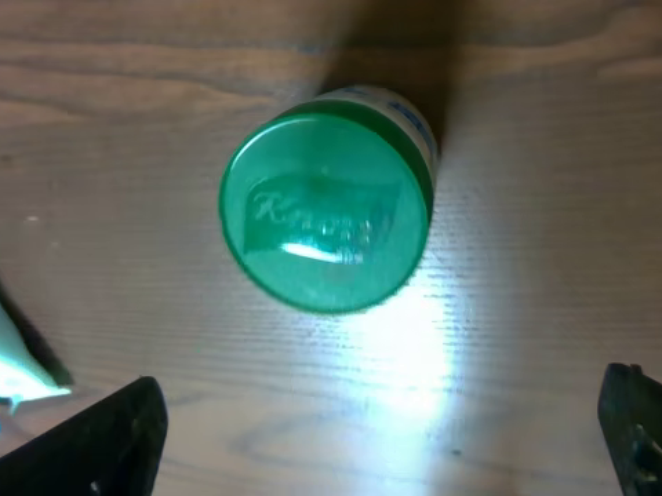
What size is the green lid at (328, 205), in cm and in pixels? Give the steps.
Actual size ≈ 6.2 cm
Edge pixels: (255, 132), (405, 282)
Apparent size = √((405 - 255)² + (282 - 132)²) = 212 px
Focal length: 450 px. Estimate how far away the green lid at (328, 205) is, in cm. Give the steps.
Depth = focal length × actual size / apparent size = 450 × 6.2 / 212 = 13.2 cm
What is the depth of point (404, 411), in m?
0.269
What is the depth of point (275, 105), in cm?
20.6
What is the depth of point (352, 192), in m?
0.127
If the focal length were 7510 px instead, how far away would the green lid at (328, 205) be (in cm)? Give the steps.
Depth = focal length × actual size / apparent size = 7510 × 6.2 / 212 = 219.6 cm
